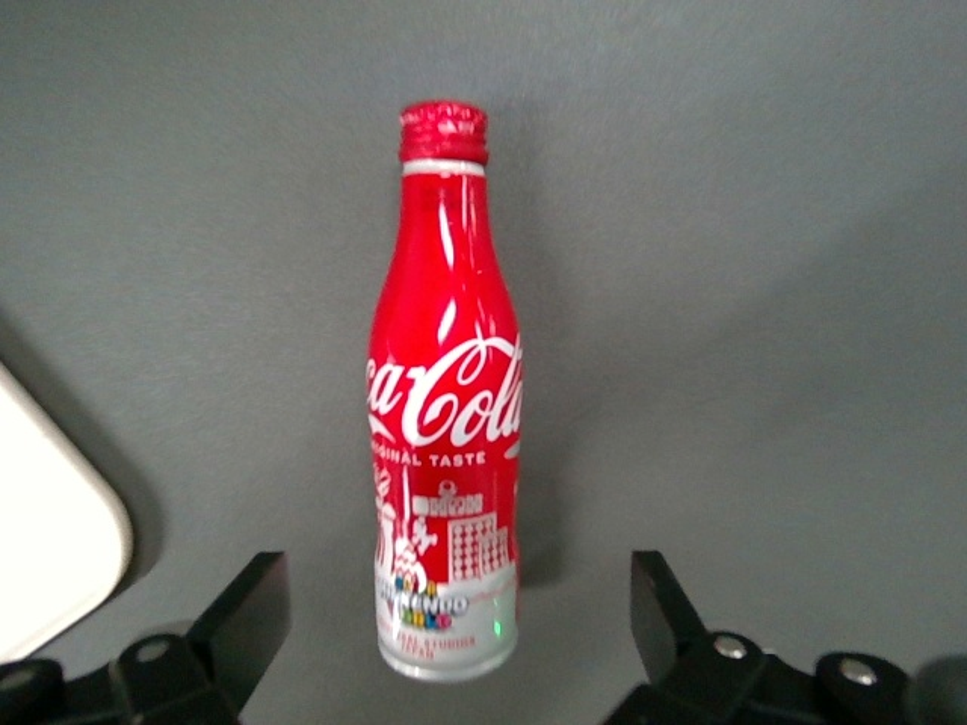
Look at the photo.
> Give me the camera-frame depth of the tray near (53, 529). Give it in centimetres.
I'd say 23.3 centimetres.
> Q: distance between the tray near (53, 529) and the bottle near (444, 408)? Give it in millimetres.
Around 182 millimetres.
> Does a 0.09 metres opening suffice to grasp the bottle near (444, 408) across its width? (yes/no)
yes
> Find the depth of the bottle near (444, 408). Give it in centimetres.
The camera is 17.5 centimetres from the bottle near (444, 408).
